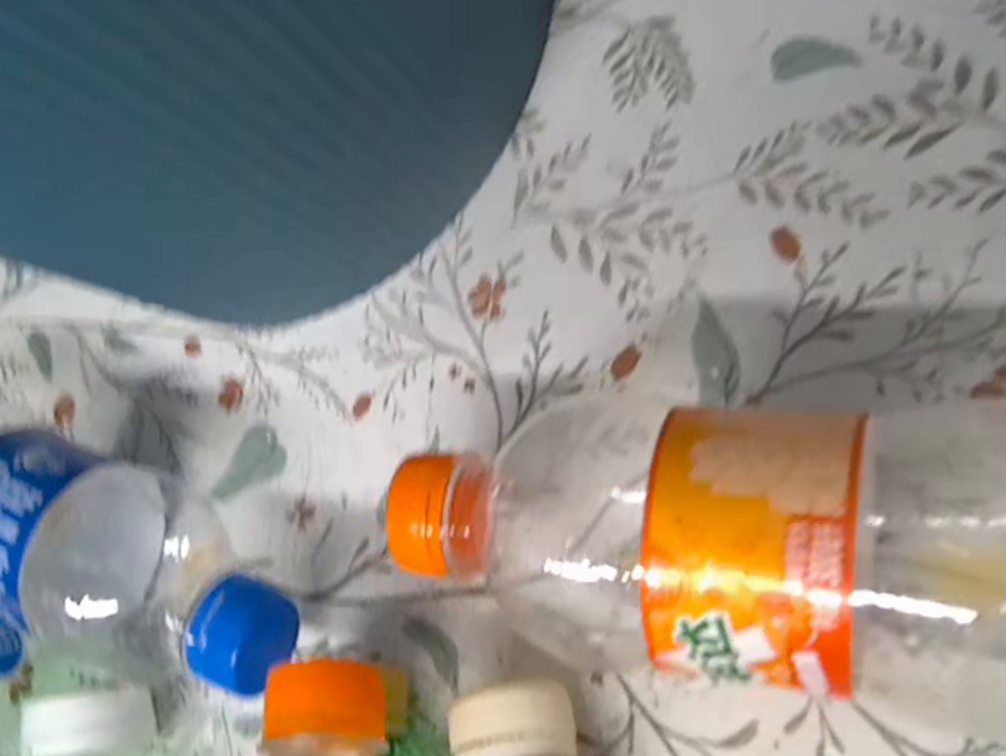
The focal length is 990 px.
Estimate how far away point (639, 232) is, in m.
0.279
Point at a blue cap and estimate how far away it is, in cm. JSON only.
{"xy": [242, 626], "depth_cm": 27.3}
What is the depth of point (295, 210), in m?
0.262
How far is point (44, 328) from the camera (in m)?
0.385
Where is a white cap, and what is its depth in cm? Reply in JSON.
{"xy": [508, 725], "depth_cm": 24.7}
